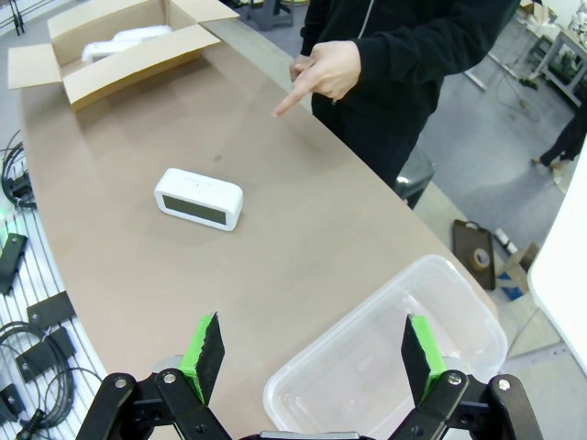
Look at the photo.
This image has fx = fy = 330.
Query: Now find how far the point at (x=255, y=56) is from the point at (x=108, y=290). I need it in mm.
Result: 2188 mm.
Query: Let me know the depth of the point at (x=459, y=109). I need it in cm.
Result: 237 cm.
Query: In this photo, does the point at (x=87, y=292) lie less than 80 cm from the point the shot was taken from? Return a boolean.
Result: True
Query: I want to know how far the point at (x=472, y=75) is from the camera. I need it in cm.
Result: 268 cm.
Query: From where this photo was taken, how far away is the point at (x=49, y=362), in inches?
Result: 19 in.
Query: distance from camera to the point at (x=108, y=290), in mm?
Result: 467 mm.
